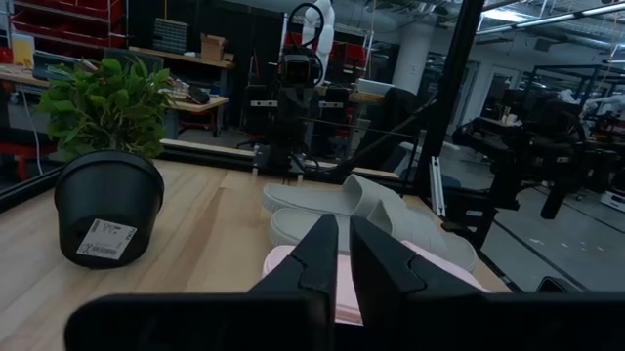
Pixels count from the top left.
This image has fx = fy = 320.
(1) How far is the small black plant pot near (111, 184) displaced sideways from the gripper fingers?
Solution: Left: 24 cm.
(2) How far must I push the gripper forward so the fingertips line up with the small black plant pot?
Solution: 23 cm.
